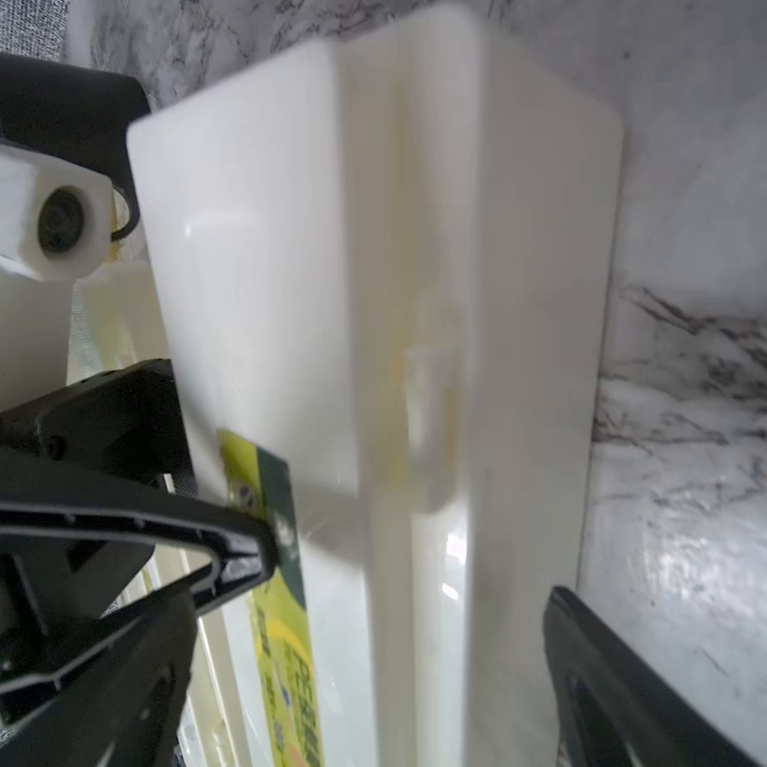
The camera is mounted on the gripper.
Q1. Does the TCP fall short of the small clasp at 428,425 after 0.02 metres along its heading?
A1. No

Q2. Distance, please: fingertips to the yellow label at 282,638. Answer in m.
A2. 0.04 metres

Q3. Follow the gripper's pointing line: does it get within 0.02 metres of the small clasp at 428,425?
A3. No

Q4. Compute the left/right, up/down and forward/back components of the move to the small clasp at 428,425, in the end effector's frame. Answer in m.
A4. Right by 0.01 metres; up by 0.04 metres; forward by 0.01 metres

